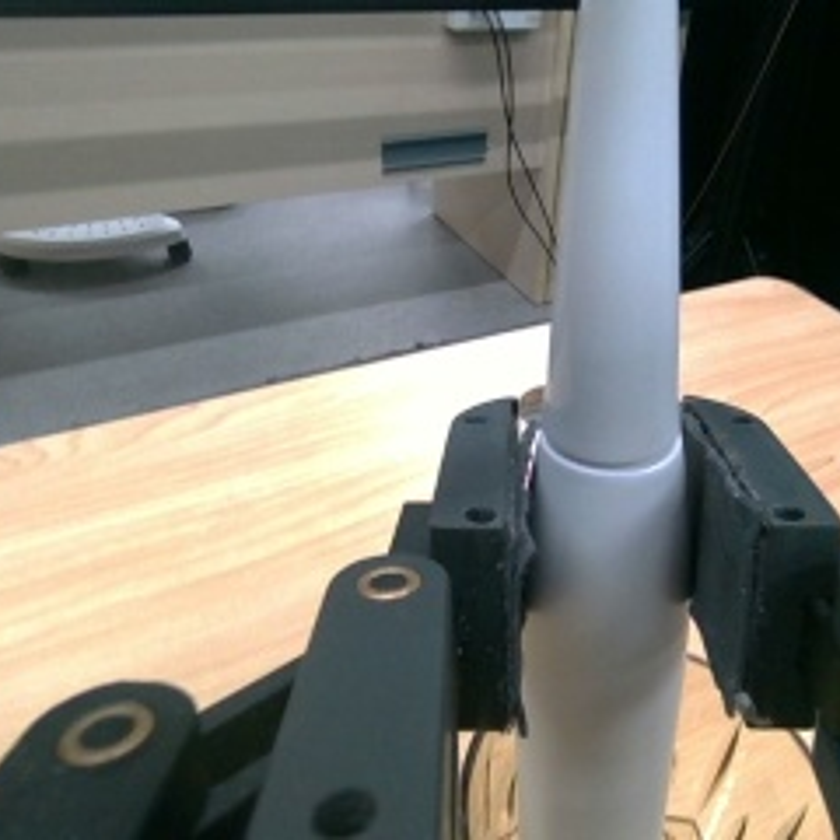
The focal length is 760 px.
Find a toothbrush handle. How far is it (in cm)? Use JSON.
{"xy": [603, 526], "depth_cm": 8.8}
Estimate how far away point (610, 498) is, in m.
0.087
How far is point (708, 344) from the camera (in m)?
0.487
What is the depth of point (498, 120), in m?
1.415
